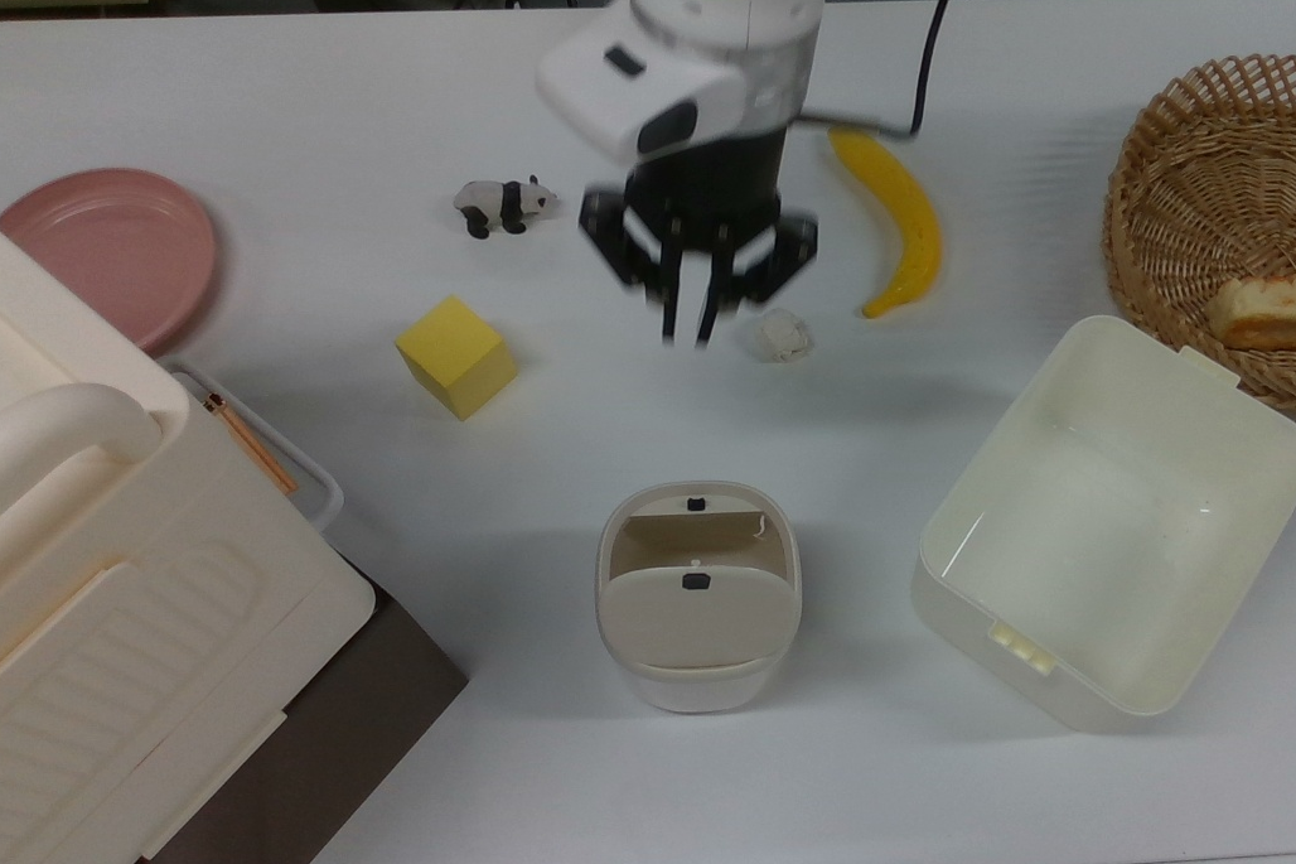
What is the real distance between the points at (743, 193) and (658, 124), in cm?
8.1
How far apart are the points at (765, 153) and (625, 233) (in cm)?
11.5
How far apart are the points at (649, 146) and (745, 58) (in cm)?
5.6
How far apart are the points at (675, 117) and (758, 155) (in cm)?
6.5
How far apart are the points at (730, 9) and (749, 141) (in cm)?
7.5
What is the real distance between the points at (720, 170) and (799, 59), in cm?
6.7
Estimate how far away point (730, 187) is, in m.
0.550
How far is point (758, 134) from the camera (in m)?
0.537
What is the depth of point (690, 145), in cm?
53.1
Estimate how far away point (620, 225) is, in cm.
61.0
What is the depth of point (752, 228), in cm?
60.0
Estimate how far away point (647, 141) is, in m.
0.488
